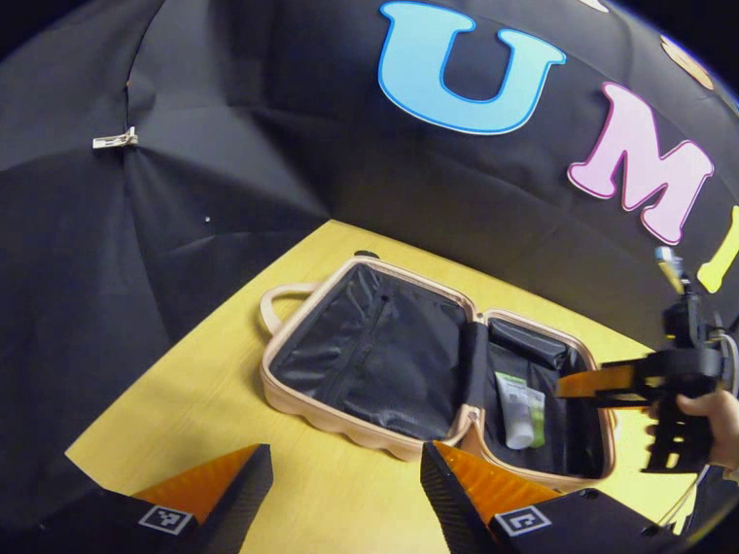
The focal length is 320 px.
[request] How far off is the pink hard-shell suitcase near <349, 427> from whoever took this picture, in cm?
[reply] 28.2 centimetres
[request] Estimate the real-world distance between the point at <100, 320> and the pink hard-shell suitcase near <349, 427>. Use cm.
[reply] 53.9 centimetres
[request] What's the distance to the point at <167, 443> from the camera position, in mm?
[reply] 231 millimetres
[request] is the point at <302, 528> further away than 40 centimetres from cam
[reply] Nope
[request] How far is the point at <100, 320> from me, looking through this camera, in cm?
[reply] 43.7 centimetres
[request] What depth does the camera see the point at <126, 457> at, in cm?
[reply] 19.5 centimetres
